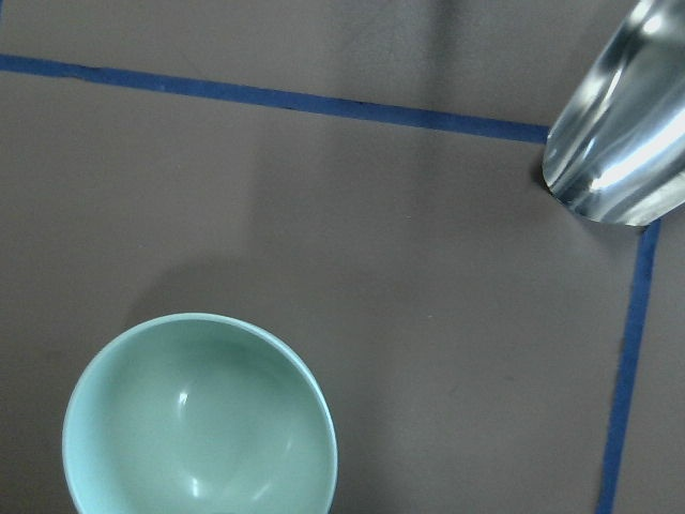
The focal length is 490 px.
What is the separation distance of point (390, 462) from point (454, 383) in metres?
0.060

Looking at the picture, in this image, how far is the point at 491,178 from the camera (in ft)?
0.922

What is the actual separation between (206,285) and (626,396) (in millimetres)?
250

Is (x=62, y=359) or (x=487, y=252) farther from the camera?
(x=62, y=359)

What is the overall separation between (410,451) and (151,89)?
10.33 inches

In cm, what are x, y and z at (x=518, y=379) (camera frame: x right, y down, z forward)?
(10.0, 7.1, 28.3)

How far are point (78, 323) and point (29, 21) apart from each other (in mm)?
186

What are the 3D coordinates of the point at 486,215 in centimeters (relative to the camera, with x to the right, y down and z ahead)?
(8.1, -2.3, 28.2)

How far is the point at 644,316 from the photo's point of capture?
0.277 m

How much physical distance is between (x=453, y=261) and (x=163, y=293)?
0.566ft

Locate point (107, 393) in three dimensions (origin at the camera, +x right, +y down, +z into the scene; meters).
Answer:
(-0.125, 0.073, 0.261)

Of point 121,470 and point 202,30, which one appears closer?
point 121,470

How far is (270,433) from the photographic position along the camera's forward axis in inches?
11.22

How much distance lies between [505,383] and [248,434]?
15.1 cm

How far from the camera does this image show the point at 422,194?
284mm

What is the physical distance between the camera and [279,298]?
0.958ft

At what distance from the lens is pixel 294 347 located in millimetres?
292

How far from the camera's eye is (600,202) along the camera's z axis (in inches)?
10.46

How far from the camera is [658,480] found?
278 millimetres

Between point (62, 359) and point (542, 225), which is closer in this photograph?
point (542, 225)

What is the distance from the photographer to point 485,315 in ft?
0.929
